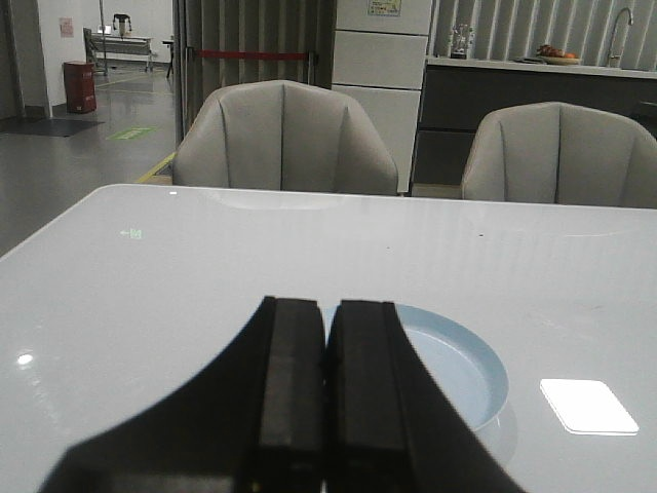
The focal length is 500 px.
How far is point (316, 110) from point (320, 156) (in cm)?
10.8

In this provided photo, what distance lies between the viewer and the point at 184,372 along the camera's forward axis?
419mm

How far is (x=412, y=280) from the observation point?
0.61m

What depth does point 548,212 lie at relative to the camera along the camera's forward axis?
0.90 m

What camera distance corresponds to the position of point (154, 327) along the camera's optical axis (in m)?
0.48

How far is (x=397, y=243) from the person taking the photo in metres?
0.72

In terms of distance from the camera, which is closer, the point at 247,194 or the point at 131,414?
the point at 131,414

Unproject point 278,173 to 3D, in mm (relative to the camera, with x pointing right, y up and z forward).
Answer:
(-119, 119, 1183)

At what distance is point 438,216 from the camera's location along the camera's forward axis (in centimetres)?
84.8

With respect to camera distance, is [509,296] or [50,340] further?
[509,296]

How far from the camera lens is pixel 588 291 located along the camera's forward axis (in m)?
0.61

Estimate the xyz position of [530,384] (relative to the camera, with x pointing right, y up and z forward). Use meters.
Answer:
(0.170, -0.136, 0.429)

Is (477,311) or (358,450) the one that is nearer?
(358,450)

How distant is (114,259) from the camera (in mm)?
618

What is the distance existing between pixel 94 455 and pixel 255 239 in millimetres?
648

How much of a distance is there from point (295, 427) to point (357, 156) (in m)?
1.07

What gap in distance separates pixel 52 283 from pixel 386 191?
70.4cm

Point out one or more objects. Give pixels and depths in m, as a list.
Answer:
- plate (457, 366): 0.450 m
